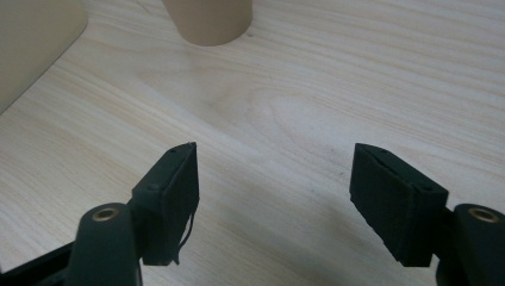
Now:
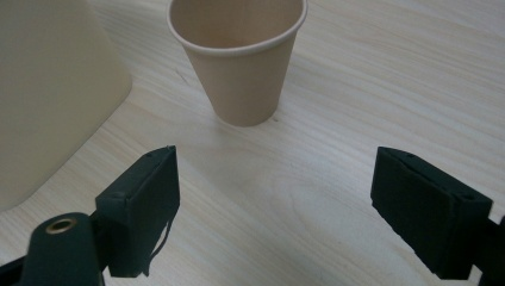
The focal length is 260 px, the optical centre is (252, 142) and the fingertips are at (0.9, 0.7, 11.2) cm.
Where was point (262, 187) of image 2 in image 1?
[238, 103]
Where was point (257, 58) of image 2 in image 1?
out of view
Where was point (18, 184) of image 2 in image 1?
out of view
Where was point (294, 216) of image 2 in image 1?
[276, 127]
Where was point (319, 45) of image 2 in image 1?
out of view
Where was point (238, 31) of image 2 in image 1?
out of view
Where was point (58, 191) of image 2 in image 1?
[5, 134]
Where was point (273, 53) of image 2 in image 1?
out of view
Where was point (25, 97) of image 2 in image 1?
out of view
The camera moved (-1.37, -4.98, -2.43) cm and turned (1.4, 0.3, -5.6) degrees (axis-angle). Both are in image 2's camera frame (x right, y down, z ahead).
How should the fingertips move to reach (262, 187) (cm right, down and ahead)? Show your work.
Same point in image 1: (238, 103)
Lens distortion: small
Without the rotation = (238, 103) rotated by (-1.4, -0.3, 5.6) degrees = (240, 108)
Shift in y = 108 - 187 = -79 px
Pixels from centre = 108 - 142 = -34 px
Depth = (focal length * move down - pixels from centre * move ahead) / shift = (260 * (-4.98) - (-34) * (-2.43)) / (-79) = (-1294.8 - 82.62) / (-79) = -1377.42 / (-79) = 17.4 cm
Right of the camera = (x - centre x) * depth / focal length = (262 - 252) * 17.4 / 260 = 0.7 cm
Down from the camera = (y - centre y) * depth / focal length = (187 - 142) * 17.4 / 260 = 3.0 cm
From the fingertips = (right, down, depth) - fingertips = (0.7, 3.0, 17.4) - (0.9, 0.7, 11.2) = (-0.2, 2.3, 6.2) cm
Between the fingers? no
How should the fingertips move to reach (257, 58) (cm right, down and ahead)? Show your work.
Same point in image 1: out of view, so can't triangulate
Depth: about 12.8 cm
Right of the camera = (x - centre x) * depth / focal length = (257 - 252) * 12.8 / 260 = 0.2 cm
Down from the camera = (y - centre y) * depth / focal length = (58 - 142) * 12.8 / 260 = -4.1 cm
From the fingertips = (right, down, depth) - fingertips = (0.2, -4.1, 12.8) - (0.9, 0.7, 11.2) = (-0.7, -4.8, 1.6) cm
Between the fingers? no
